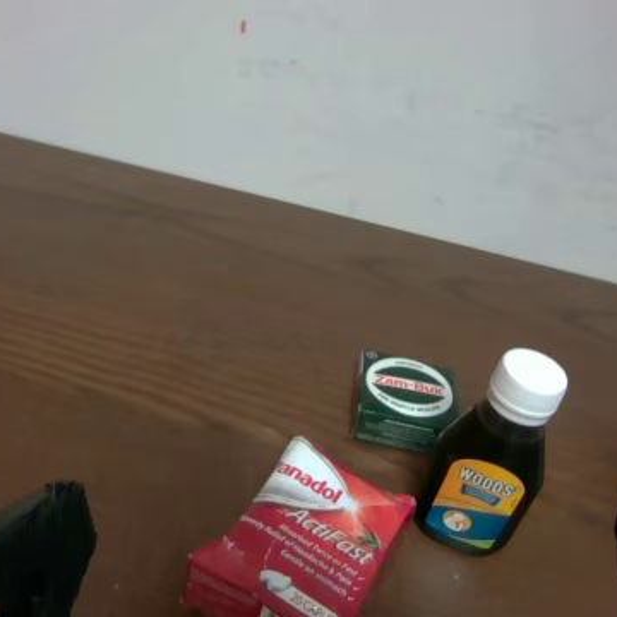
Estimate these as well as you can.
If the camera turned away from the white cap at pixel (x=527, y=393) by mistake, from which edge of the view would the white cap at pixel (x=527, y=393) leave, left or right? Right.
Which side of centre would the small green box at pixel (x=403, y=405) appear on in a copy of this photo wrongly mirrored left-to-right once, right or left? Left.
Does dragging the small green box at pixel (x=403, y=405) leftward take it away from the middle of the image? No.
